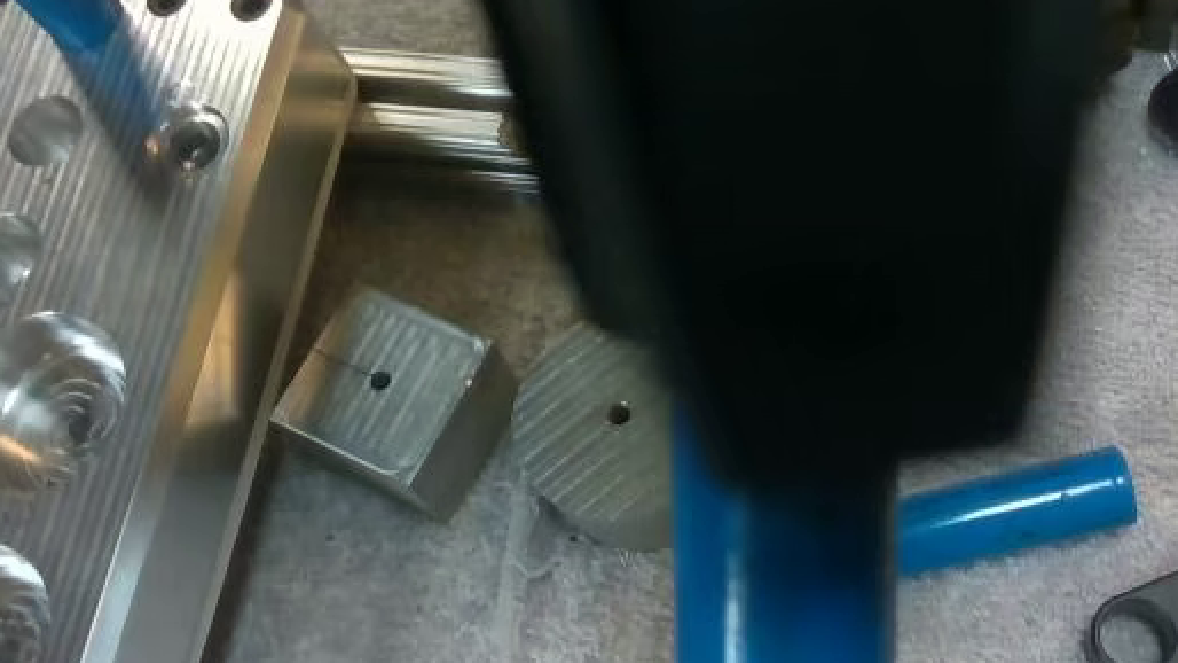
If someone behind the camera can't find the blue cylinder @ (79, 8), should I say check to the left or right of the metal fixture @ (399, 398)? left
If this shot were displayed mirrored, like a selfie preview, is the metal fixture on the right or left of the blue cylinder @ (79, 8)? left
